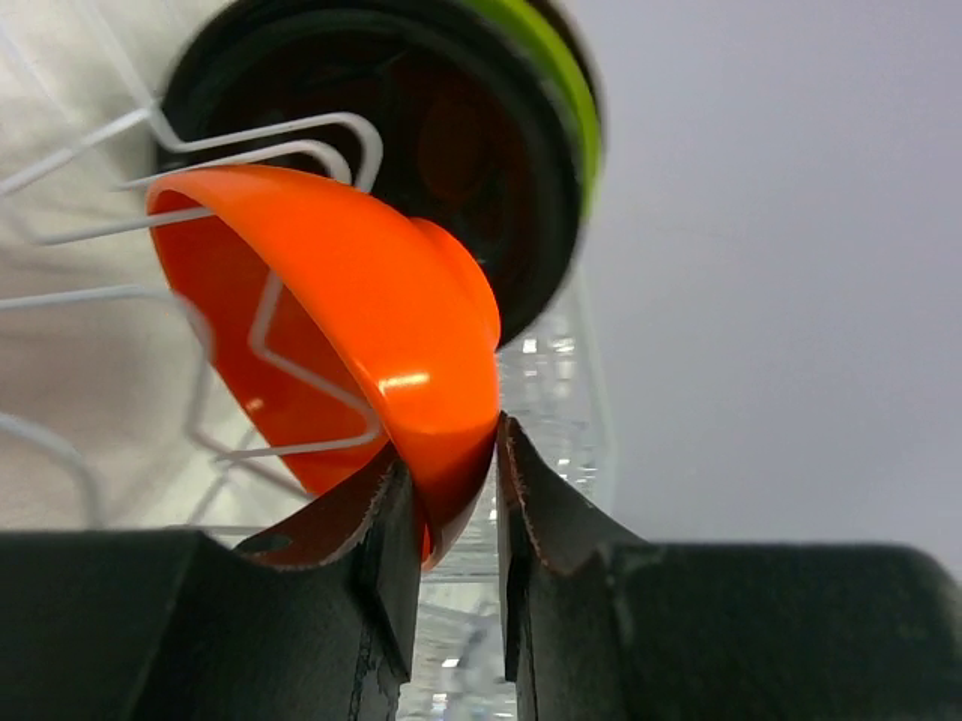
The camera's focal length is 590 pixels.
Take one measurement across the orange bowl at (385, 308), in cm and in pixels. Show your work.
True size ≈ 8.7 cm
Edges: (238, 166), (475, 498)
Size in the image = √((475 - 238)² + (498 - 166)²) = 408 px
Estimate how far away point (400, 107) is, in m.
0.202
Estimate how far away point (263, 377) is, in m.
0.178
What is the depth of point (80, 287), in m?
0.184
